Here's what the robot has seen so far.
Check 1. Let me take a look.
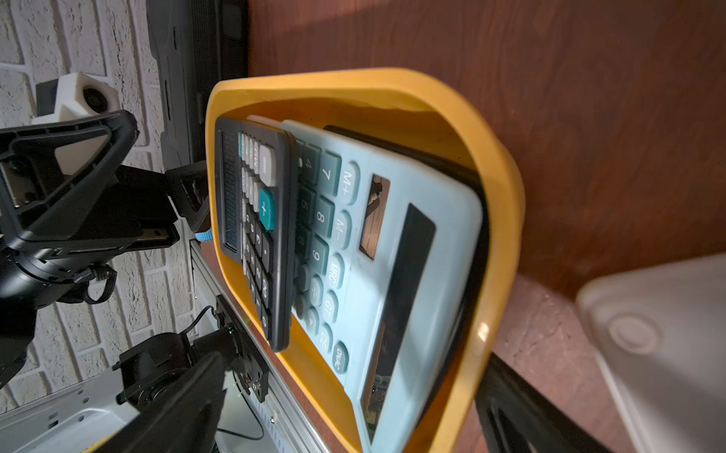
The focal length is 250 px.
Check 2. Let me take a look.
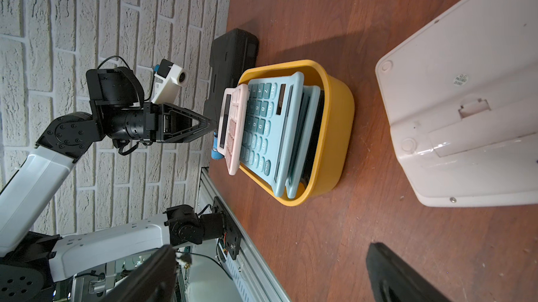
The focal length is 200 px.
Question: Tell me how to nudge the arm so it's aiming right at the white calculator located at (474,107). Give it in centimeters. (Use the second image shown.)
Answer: right: 14.5 cm / up: 4.5 cm

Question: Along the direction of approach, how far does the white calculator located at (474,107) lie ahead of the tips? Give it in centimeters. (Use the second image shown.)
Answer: about 7.8 cm

